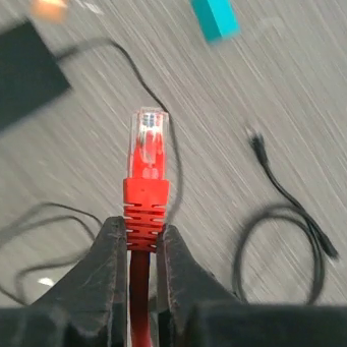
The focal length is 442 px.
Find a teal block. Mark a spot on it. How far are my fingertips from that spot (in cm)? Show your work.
Where the fingertips would meet: at (144, 230), depth: about 14.9 cm
Teal block: at (214, 10), depth: about 42.3 cm
Forward = object depth - fingertip depth = 42.3 - 14.9 = 27.4 cm
Right of the fingertips: about 6.1 cm
Down from the fingertips: about -17.8 cm
Straight-line distance = sqrt(forward^2 + right^2 + down^2) = sqrt(27.4^2 + 6.1^2 + (-17.8)^2) = 33.2 cm
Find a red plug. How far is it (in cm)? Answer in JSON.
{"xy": [146, 171], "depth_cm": 12.8}
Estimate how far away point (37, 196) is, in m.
0.360
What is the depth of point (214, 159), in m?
0.443
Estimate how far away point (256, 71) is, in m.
0.473
